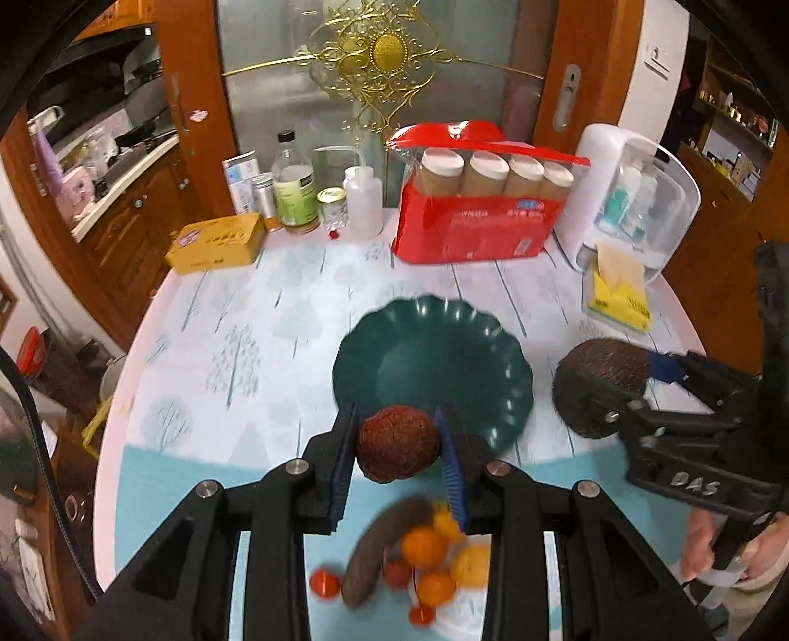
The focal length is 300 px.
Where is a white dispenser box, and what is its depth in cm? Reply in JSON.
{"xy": [636, 197], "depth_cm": 40.9}
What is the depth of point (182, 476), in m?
0.278
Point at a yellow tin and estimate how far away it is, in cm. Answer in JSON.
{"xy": [217, 242], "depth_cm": 45.2}
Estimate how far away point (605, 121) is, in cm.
39.1
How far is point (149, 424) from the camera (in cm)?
30.9
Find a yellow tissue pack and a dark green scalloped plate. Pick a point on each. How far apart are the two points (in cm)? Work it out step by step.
Yellow tissue pack: at (619, 296), depth ≈ 39.9 cm
Dark green scalloped plate: at (424, 355), depth ≈ 38.6 cm
Difference in the image plane ≈ 34.7 cm
Depth difference = 39.9 - 38.6 = 1.3 cm
Straight-line distance = sqrt(difference in the image plane^2 + depth difference^2) = sqrt(34.7^2 + 1.3^2) = 34.7 cm
